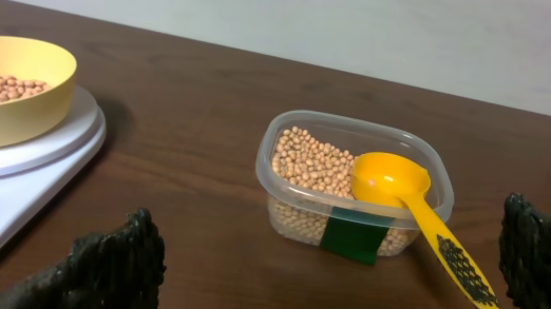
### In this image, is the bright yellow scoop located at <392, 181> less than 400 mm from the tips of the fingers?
Yes.

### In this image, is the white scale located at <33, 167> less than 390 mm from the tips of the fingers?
Yes.

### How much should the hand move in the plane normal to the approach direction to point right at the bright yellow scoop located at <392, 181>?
Right 57 mm, then down 95 mm.

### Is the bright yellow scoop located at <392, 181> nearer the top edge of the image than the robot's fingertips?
Yes.

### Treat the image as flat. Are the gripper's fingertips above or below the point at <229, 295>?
Above.

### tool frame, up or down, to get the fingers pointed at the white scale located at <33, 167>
Down.

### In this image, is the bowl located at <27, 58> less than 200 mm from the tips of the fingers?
No.

